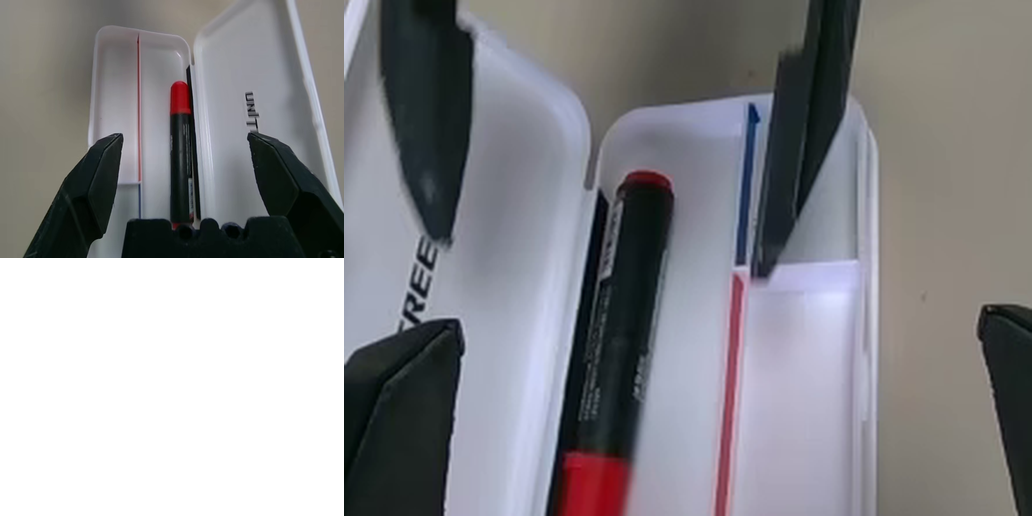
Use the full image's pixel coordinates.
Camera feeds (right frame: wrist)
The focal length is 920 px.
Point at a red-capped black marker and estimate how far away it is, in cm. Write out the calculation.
Position in the image: (609, 377)
Endpoints: (587, 373), (645, 383)
Size in the image = sqrt((645 - 587)**2 + (383 - 373)**2) = 59 px
True size ~ 1.7 cm
Distance from the camera = focal length * true size / size in the image = 920 * 1.7 / 59 = 26.5 cm
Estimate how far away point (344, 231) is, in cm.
22.9
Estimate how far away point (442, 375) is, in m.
0.113
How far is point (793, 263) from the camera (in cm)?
27.3
